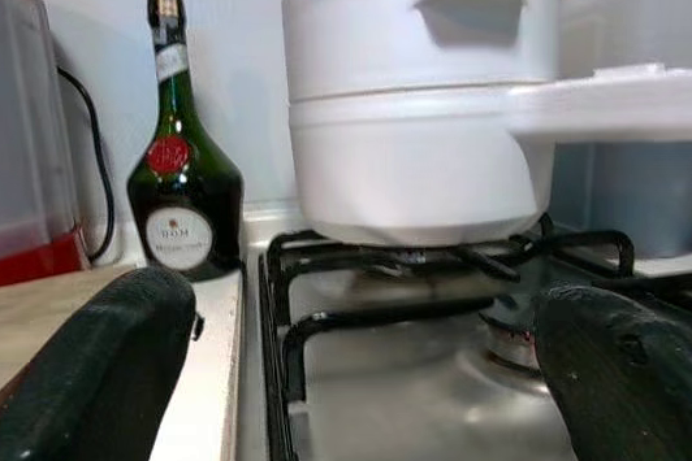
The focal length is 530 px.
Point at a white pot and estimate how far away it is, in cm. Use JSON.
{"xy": [446, 17], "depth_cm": 29.0}
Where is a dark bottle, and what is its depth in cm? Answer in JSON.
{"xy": [184, 186], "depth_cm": 43.1}
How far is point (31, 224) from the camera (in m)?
0.384
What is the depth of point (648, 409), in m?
0.069
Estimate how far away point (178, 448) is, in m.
0.216
